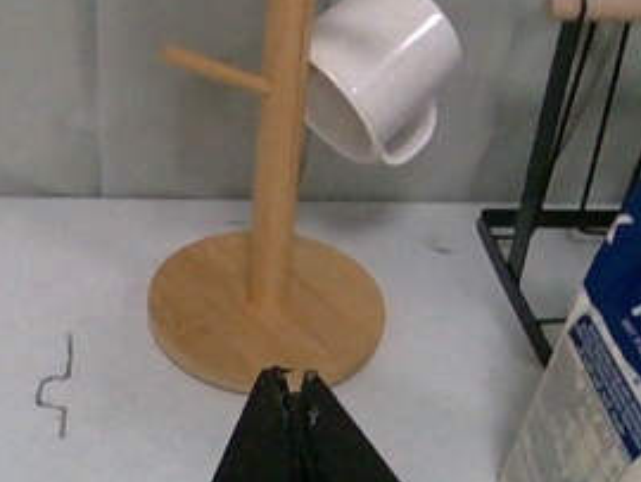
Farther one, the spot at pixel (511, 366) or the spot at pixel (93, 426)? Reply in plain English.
The spot at pixel (511, 366) is the more distant one.
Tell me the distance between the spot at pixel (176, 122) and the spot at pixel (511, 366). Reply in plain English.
My estimate is 22.6 centimeters.
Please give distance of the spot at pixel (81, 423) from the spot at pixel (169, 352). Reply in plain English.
~5.8 centimeters
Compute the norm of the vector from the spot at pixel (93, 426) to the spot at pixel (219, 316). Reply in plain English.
8.9 centimeters or so.
